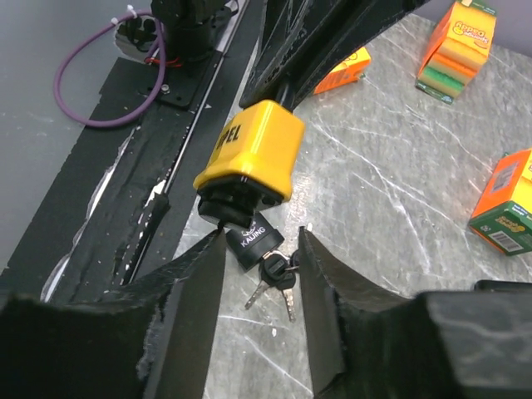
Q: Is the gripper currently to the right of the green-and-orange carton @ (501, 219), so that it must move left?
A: No.
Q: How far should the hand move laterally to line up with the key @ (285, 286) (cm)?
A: 2.0 to the right
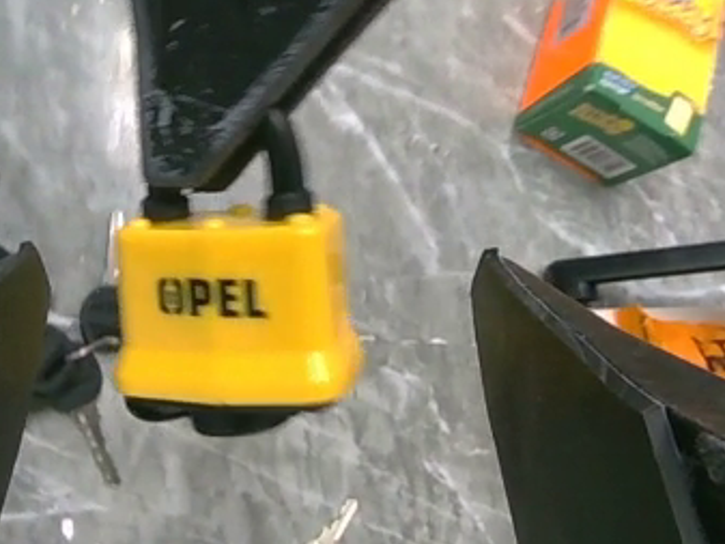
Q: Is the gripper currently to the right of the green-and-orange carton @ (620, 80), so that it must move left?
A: No.
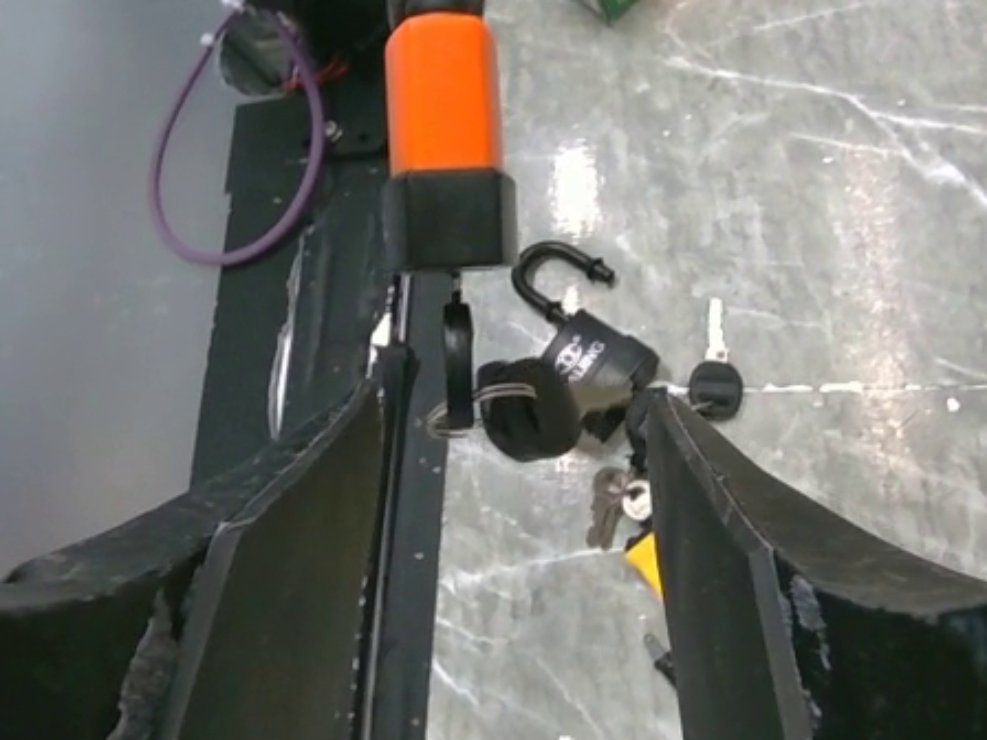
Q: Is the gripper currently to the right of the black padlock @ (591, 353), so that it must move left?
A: No.
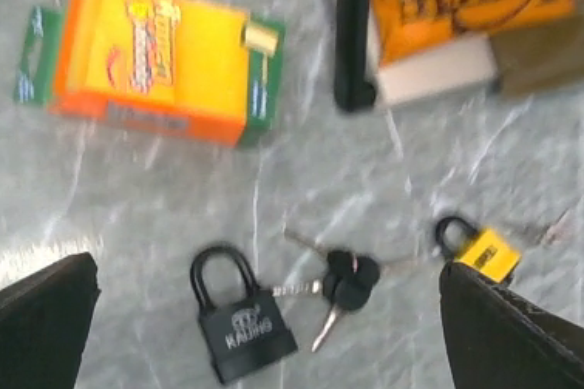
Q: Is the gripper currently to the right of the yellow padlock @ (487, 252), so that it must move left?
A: No.
